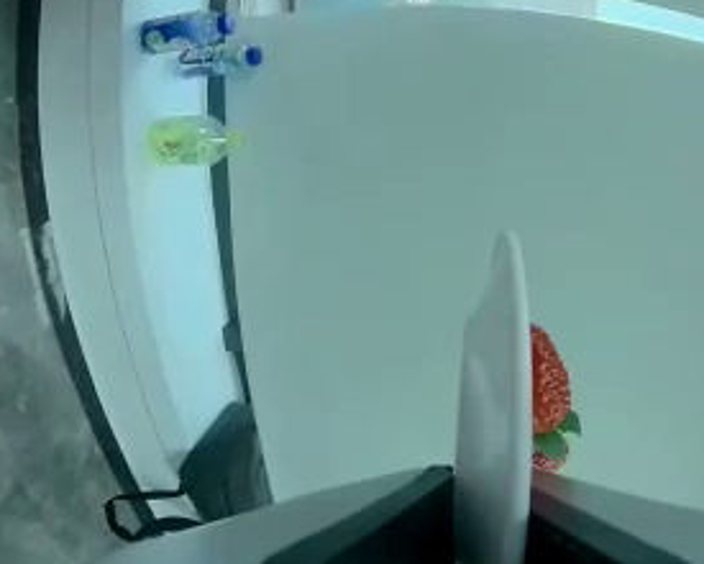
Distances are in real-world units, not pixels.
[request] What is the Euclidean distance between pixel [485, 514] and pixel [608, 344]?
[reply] 95.5 centimetres
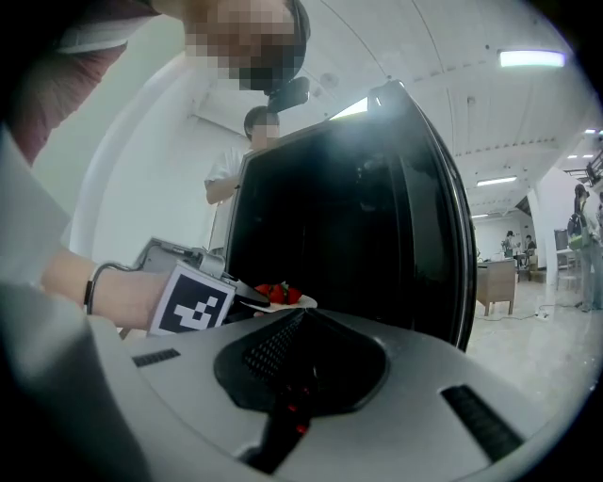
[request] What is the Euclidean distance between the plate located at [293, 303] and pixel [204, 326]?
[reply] 18.5 centimetres
